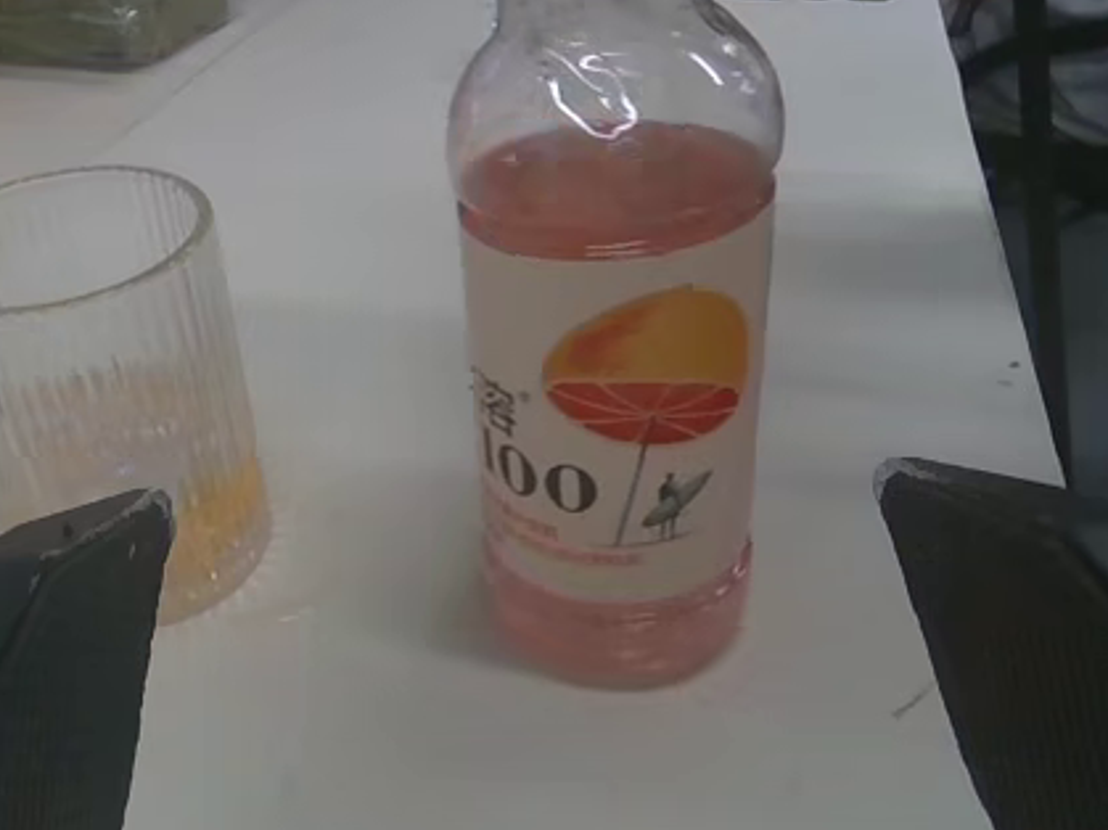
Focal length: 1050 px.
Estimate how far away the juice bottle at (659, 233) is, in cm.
18.2
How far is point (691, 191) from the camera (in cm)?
16.9
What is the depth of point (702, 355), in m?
0.184
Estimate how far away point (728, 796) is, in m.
0.208
